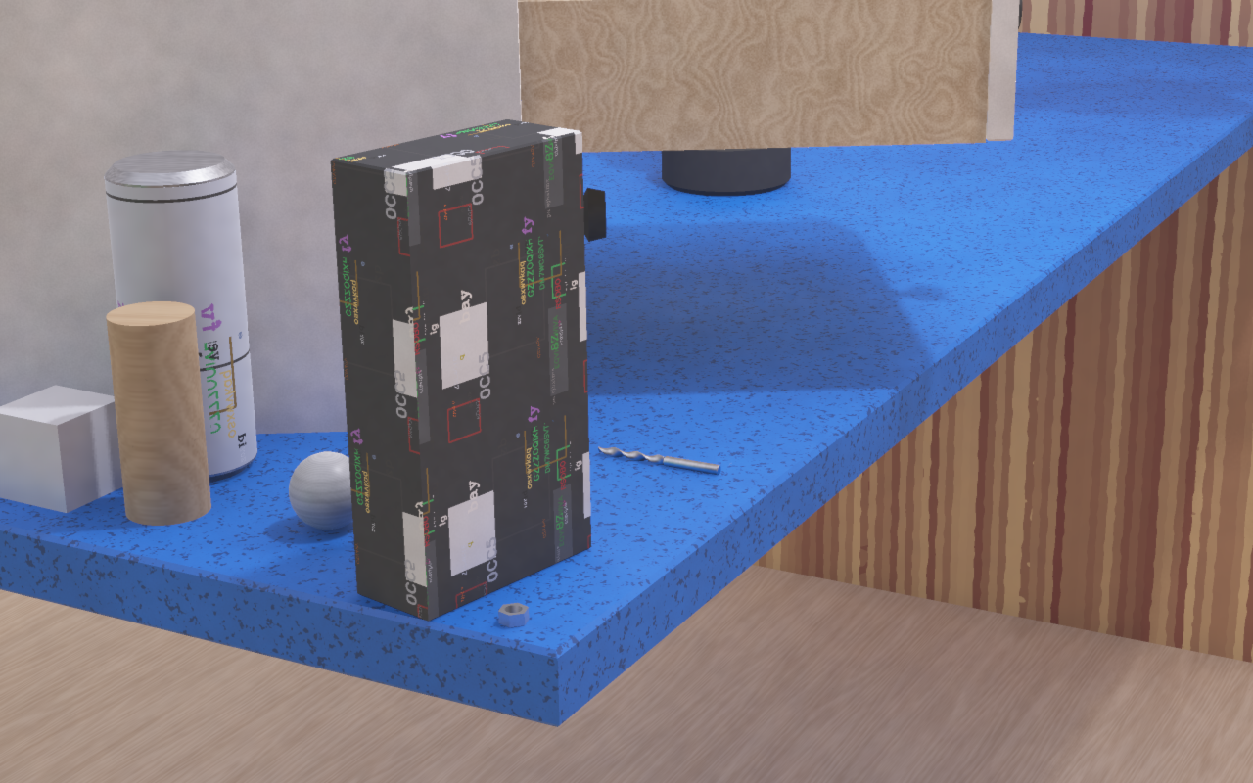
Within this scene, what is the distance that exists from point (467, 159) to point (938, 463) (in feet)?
4.932

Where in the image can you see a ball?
[322,490]

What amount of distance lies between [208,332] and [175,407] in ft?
0.154

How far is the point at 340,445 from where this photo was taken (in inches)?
36.21

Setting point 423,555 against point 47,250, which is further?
point 47,250

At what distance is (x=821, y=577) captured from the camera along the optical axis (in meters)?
2.266

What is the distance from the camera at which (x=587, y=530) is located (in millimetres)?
801

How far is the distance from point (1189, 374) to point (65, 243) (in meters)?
1.350

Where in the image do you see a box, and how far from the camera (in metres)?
(464, 360), 0.730 metres

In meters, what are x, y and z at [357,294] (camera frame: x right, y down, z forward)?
(-0.094, -0.034, 0.723)

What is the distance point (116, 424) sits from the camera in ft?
2.843

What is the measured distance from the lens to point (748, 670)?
2056 mm

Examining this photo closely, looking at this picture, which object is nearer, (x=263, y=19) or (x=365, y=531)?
(x=365, y=531)

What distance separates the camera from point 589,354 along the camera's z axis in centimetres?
104.0

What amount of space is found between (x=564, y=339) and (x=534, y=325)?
0.70 inches

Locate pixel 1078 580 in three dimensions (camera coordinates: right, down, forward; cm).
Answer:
(46.1, 19.3, 212.0)

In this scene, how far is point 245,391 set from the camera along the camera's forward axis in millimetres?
879

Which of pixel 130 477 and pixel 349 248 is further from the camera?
pixel 130 477

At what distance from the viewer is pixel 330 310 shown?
919mm
